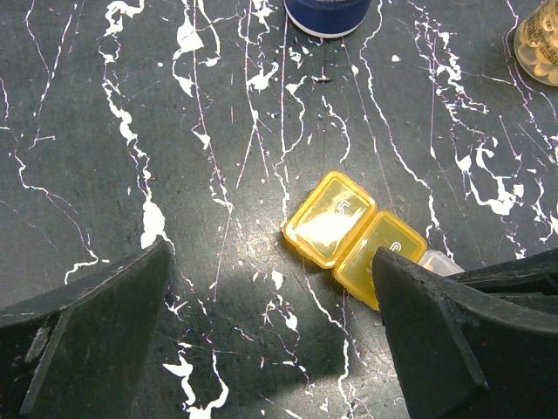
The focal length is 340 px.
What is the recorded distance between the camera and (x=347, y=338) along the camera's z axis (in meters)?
0.17

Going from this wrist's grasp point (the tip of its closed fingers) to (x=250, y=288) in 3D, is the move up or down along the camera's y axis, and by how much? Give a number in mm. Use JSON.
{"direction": "down", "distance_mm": 19}

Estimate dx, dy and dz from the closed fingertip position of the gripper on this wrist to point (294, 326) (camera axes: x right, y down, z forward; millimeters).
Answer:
(12, 37, 18)

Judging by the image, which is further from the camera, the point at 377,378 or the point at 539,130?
the point at 539,130

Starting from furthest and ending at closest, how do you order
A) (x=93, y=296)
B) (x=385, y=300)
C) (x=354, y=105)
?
(x=354, y=105) > (x=385, y=300) > (x=93, y=296)

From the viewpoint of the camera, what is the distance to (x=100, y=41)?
0.19m

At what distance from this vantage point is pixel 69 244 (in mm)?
167

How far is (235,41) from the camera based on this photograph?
0.20 m

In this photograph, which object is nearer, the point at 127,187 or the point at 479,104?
the point at 127,187

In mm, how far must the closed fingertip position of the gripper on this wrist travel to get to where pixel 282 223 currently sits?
31

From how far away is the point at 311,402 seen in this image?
0.16m

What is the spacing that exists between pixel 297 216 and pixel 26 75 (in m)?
0.17

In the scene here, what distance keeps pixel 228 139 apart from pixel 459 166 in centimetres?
12.9

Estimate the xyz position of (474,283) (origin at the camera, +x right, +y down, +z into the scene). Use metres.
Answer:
(0.076, 0.027, 0.127)

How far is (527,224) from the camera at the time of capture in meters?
0.19

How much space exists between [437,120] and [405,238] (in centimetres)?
8.3

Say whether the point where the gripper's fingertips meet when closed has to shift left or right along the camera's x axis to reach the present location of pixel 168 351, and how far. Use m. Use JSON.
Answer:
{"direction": "left", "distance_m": 0.047}

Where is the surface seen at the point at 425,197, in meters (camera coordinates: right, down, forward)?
(0.084, -0.008, 0.186)

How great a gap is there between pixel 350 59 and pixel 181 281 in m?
0.16

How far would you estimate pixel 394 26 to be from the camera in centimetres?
20.6

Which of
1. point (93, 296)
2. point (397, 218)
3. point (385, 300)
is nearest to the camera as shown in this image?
point (93, 296)

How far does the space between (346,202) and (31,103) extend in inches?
6.75

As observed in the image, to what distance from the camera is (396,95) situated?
0.20m

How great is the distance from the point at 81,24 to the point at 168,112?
2.88 inches

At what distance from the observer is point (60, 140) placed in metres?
0.18

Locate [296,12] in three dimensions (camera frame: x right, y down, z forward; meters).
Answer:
(0.014, -0.111, 0.190)
